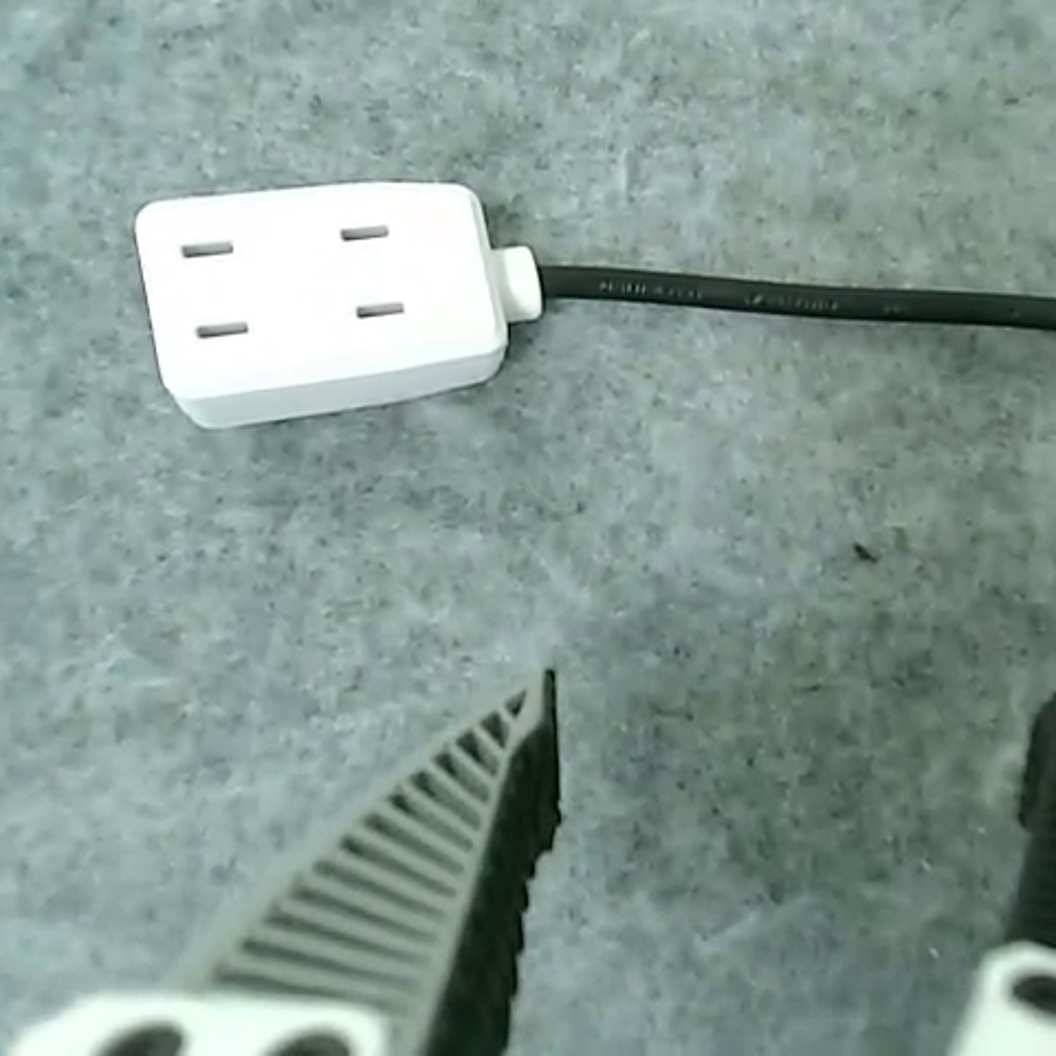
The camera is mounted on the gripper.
> narrower than 0.5 inches, the white plug at (302, 302)?
No
> How long is the white plug at (302, 302), as best you can tell? No need to be exact.
2 inches
